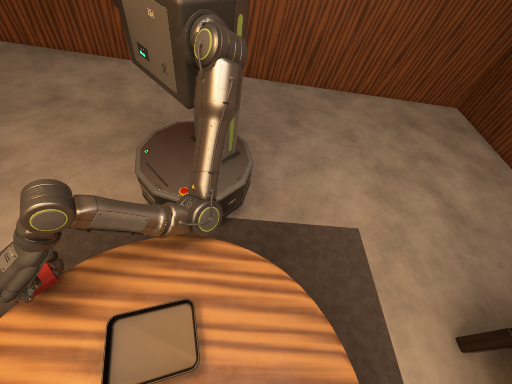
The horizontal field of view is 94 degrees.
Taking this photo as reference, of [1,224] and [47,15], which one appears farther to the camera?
[47,15]

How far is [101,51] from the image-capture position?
84.63 inches

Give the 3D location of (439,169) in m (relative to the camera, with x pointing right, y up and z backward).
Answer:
(1.425, 0.175, -1.868)

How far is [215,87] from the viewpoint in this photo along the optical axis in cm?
57.7

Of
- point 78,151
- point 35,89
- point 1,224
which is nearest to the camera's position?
point 1,224

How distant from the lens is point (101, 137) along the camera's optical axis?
156.1 cm

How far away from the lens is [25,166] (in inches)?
52.83

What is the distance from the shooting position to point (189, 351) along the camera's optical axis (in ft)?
1.697

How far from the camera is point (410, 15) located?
6.307 ft

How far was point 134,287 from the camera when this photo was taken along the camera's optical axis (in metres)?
0.582

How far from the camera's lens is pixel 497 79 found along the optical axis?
2.188 m

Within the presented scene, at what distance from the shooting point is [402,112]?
7.673ft

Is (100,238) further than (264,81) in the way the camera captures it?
No

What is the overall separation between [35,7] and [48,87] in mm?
711

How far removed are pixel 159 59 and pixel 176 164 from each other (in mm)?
519

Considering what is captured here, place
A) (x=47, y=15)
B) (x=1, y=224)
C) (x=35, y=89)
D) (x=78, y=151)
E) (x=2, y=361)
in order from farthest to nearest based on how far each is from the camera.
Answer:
(x=47, y=15) → (x=35, y=89) → (x=78, y=151) → (x=1, y=224) → (x=2, y=361)

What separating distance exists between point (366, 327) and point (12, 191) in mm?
1856

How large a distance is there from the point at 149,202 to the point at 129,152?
0.499m

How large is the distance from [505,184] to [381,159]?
1.000 m

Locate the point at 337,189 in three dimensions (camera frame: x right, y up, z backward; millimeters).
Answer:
(535, 16, -1579)

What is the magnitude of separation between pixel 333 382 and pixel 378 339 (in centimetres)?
68.3

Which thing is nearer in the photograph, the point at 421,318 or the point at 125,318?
the point at 125,318

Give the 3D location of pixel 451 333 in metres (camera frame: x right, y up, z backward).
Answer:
(0.908, -0.657, -1.117)
